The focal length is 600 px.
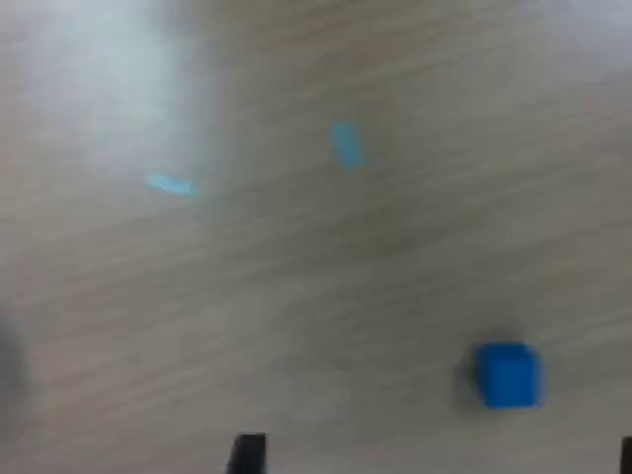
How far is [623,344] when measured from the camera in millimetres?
329

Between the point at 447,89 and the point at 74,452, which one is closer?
the point at 447,89

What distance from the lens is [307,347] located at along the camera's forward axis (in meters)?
0.330

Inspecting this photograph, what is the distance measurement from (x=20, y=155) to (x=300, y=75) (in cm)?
15.1

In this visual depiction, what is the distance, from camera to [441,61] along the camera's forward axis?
307 mm

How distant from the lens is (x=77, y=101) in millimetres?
311

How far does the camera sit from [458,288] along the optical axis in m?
0.324

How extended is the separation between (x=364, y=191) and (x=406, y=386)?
0.362ft

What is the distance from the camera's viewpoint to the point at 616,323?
0.327 metres

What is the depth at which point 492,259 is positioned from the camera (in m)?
0.322

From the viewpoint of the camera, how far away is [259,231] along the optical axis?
0.320 m

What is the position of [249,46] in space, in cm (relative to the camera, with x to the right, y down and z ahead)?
(-3.3, -9.7, 30.7)

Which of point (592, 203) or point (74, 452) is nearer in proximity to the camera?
point (592, 203)

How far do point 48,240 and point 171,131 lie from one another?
0.286 feet

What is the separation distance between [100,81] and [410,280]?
0.627ft

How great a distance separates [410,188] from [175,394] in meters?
0.170

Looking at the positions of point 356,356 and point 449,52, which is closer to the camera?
point 449,52

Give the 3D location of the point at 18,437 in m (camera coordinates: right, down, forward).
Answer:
(-0.164, 0.110, 0.338)

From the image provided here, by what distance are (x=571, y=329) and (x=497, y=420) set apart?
0.210 ft

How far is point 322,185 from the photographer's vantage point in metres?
0.316

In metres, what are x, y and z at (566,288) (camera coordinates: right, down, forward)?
(0.134, 0.027, 0.324)
